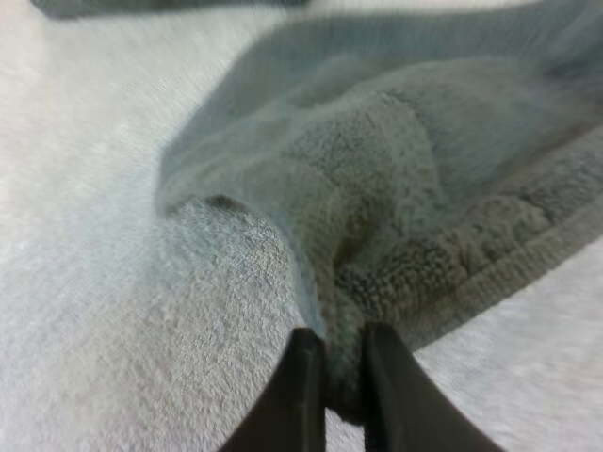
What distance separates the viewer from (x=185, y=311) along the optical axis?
0.328 metres

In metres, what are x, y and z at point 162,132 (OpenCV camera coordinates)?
(-0.095, -0.065, 0.360)

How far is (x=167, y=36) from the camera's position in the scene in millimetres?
371

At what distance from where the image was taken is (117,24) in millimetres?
374

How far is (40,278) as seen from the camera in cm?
33.1

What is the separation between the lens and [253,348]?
12.59 inches

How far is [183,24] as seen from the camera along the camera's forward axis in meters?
0.371

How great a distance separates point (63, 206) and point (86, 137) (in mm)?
47

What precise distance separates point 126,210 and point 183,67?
3.88 inches

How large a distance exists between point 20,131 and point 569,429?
0.363m

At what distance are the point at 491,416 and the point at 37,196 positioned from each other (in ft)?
0.953

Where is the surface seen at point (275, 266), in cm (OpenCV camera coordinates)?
(-2.1, 1.7, 31.5)

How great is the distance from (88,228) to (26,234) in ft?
0.116

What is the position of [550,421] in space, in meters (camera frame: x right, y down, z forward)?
(0.120, 0.094, 0.295)

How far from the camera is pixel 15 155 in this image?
1.186ft

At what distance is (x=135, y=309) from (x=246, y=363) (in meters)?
0.072

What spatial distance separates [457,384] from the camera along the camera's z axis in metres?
0.300

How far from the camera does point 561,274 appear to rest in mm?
306
